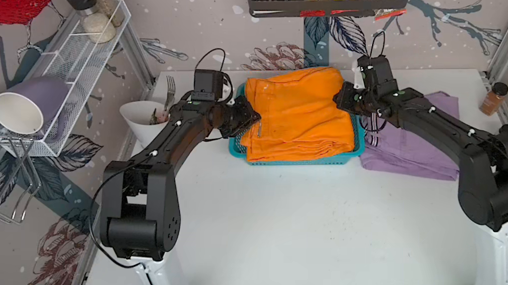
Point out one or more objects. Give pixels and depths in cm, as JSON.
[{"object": "lilac mug on rack", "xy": [30, 106], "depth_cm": 61.7}, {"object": "brown spice bottle", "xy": [490, 105], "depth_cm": 109.3}]
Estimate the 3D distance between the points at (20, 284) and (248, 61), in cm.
82.5
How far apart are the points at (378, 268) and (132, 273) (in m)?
0.54
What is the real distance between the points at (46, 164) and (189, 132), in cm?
42.5
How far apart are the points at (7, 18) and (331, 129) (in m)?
0.73
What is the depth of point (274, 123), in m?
0.93
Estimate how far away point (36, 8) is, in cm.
79.3
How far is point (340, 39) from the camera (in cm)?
120.2
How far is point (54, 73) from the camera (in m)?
0.78
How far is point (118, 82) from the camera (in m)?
1.13
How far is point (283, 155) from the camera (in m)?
0.91
